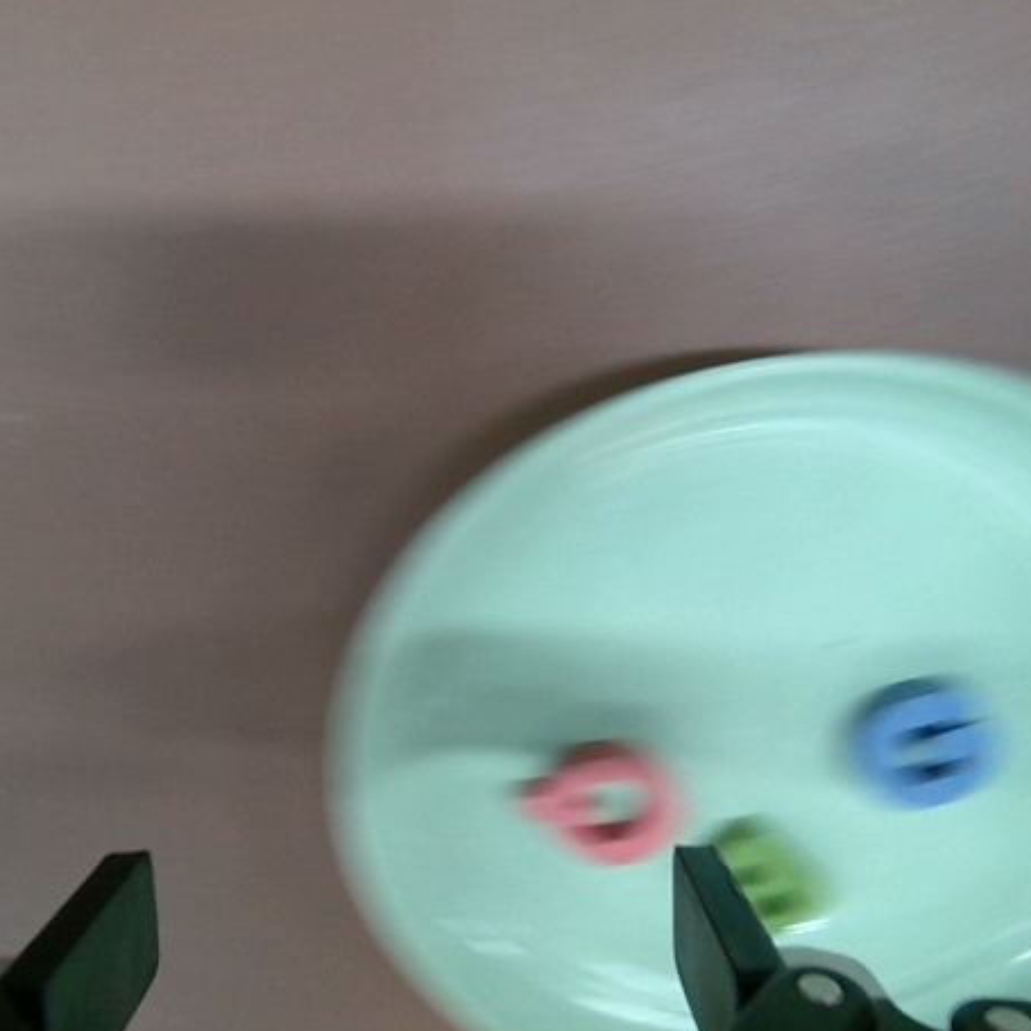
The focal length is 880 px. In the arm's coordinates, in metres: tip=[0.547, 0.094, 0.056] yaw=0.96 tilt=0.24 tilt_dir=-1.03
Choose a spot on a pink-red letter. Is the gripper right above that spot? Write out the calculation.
Pink-red letter: at (599, 803)
Where the gripper would land: (446, 720)
Offset right in the image ≈ 0.038 m
Offset up in the image ≈ -0.023 m
Image right, in the arm's axes = (cos(yaw), sin(yaw)) = (cos(0.96), sin(0.96)) = (0.574, 0.819)
Image up, in the arm's axes = (-sin(yaw), cos(yaw)) = (-0.819, 0.574)
Move = offset right × image right + offset up × image up = 0.038 × (0.574, 0.819) + (-0.023) × (-0.819, 0.574) = (0.041, 0.018) m
New position = tip + move = (0.547, 0.094) + (0.041, 0.018) = (0.588, 0.112) m
Distance to move = √(0.041² + 0.018²) = 0.045 m
Lined up (within 0.02 m)? 0.045 ≥ 0.02, so no
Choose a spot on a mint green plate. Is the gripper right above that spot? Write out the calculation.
Mint green plate: at (762, 540)
Where the gripper would land: (446, 720)
Offset right in the image ≈ 0.071 m
Offset up in the image ≈ 0.047 m
Image right, in the arm's axes = (cos(yaw), sin(yaw)) = (cos(0.96), sin(0.96)) = (0.574, 0.819)
Image up, in the arm's axes = (-sin(yaw), cos(yaw)) = (-0.819, 0.574)
Move = offset right × image right + offset up × image up = 0.071 × (0.574, 0.819) + 0.047 × (-0.819, 0.574) = (0.002, 0.085) m
New position = tip + move = (0.547, 0.094) + (0.002, 0.085) = (0.549, 0.179) m
Distance to move = √(0.002² + 0.085²) = 0.085 m
Lined up (within 0.02 m)? 0.085 ≥ 0.02, so no
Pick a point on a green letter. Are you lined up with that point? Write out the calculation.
Green letter: at (767, 871)
Where the gripper would land: (446, 720)
Offset right in the image ≈ 0.081 m
Offset up in the image ≈ -0.040 m
Image right, in the arm's axes = (cos(yaw), sin(yaw)) = (cos(0.96), sin(0.96)) = (0.574, 0.819)
Image up, in the arm's axes = (-sin(yaw), cos(yaw)) = (-0.819, 0.574)
Move = offset right × image right + offset up × image up = 0.081 × (0.574, 0.819) + (-0.040) × (-0.819, 0.574) = (0.079, 0.043) m
New position = tip + move = (0.547, 0.094) + (0.079, 0.043) = (0.626, 0.137) m
Distance to move = √(0.079² + 0.043²) = 0.090 m
Lined up (within 0.02 m)? 0.090 ≥ 0.02, so no
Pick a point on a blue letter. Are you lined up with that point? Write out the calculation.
Blue letter: at (921, 744)
Where the gripper would land: (446, 720)
Offset right in the image ≈ 0.112 m
Offset up in the image ≈ -0.002 m
Image right, in the arm's axes = (cos(yaw), sin(yaw)) = (cos(0.96), sin(0.96)) = (0.574, 0.819)
Image up, in the arm's axes = (-sin(yaw), cos(yaw)) = (-0.819, 0.574)
Move = offset right × image right + offset up × image up = 0.112 × (0.574, 0.819) + (-0.002) × (-0.819, 0.574) = (0.066, 0.091) m
New position = tip + move = (0.547, 0.094) + (0.066, 0.091) = (0.613, 0.185) m
Distance to move = √(0.066² + 0.091²) = 0.112 m
Lined up (within 0.02 m)? 0.112 ≥ 0.02, so no
